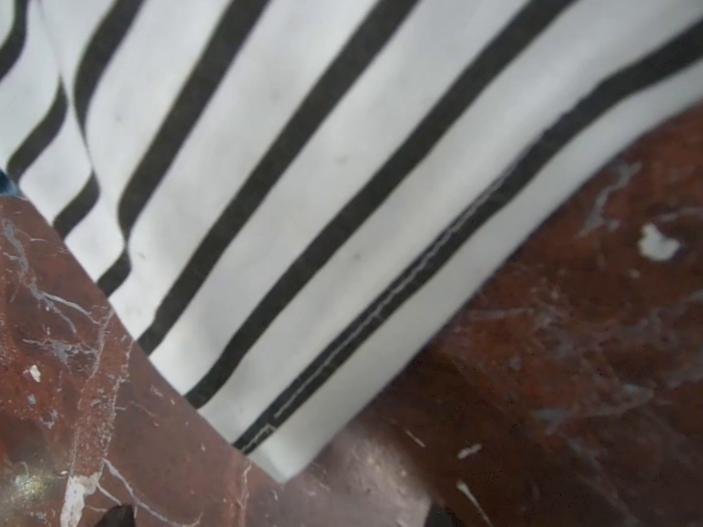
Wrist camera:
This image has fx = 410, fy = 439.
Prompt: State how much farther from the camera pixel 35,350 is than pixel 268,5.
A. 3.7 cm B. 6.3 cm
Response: B.

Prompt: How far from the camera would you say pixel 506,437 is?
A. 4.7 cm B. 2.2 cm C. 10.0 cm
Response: C.

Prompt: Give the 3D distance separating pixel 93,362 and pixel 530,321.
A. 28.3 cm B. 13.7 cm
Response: B.

